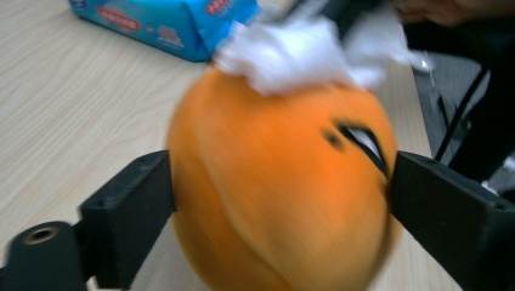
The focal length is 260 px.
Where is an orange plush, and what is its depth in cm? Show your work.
Position in the image: (283, 160)
Edges: (173, 179), (389, 179)
Size in pixels = 389 − 173 = 216 px
Physical size ≈ 7.6 cm
Depth = focal length × physical size ÷ size in pixels = 260 × 7.6 ÷ 216 = 9.1 cm
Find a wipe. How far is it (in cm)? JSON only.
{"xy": [290, 55], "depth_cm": 9.2}
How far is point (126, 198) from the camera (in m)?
0.065
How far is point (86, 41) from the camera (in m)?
0.295
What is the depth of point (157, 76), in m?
0.264
